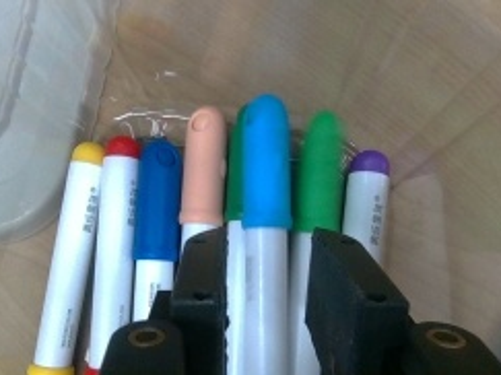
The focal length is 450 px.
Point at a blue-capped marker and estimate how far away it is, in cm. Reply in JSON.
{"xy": [264, 163], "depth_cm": 16.0}
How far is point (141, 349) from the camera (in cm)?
6.9
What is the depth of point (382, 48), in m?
0.188
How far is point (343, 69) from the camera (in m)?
0.189
